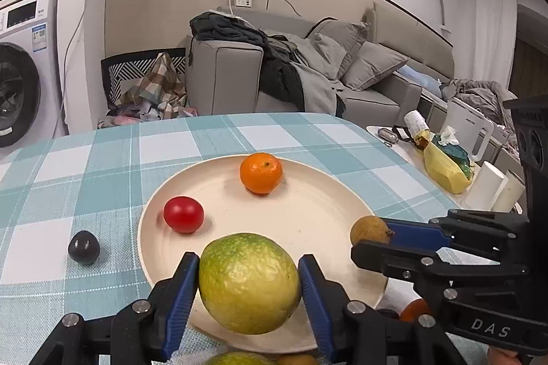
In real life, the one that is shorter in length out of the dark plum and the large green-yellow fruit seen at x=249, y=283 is the dark plum.
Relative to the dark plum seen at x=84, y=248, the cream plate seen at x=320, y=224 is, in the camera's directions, 0.210 m to the right, 0.016 m up and 0.071 m forward.
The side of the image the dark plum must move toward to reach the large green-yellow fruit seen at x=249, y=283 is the right.
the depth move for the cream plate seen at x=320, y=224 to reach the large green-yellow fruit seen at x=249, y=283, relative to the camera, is closer
